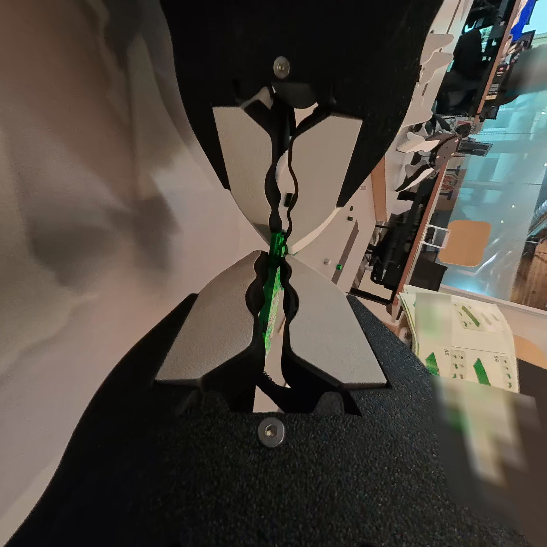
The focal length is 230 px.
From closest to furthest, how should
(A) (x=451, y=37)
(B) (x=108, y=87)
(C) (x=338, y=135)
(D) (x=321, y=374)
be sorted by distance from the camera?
(D) (x=321, y=374), (C) (x=338, y=135), (B) (x=108, y=87), (A) (x=451, y=37)

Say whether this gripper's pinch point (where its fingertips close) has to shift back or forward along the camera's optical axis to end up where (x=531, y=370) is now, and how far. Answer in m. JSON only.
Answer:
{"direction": "forward", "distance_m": 0.244}

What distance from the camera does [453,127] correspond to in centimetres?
361.0

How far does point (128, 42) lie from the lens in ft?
0.387

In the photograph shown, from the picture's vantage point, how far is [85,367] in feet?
0.478

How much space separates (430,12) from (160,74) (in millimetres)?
137

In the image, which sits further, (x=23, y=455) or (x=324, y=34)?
(x=23, y=455)

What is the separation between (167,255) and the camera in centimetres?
17.0

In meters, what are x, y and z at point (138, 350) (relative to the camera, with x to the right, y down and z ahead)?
(-0.042, 0.024, 0.071)

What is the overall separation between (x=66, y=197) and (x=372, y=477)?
162 millimetres

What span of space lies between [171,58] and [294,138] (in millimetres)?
105

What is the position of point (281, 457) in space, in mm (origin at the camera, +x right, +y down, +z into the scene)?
(2, 37, 46)

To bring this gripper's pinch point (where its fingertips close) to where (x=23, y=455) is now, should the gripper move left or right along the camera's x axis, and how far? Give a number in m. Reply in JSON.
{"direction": "left", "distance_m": 0.144}

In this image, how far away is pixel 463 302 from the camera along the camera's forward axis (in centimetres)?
43.8

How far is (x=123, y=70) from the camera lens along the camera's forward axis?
120 mm

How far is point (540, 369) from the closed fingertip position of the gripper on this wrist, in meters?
0.537

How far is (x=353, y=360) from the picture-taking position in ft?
0.225

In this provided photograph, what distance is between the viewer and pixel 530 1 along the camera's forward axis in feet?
6.842

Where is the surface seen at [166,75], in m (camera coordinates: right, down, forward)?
(-0.063, -0.118, 0.136)

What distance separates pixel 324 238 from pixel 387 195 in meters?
0.298

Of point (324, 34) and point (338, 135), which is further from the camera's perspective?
point (338, 135)

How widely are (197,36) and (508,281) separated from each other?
4470 mm

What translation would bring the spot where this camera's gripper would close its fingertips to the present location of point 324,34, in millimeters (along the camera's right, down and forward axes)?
(16, -64, -73)

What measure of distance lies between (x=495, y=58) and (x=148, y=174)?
126.69 inches

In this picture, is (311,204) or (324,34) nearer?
(324,34)

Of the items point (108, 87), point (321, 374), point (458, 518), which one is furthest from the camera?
point (108, 87)

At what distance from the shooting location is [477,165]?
3844 millimetres
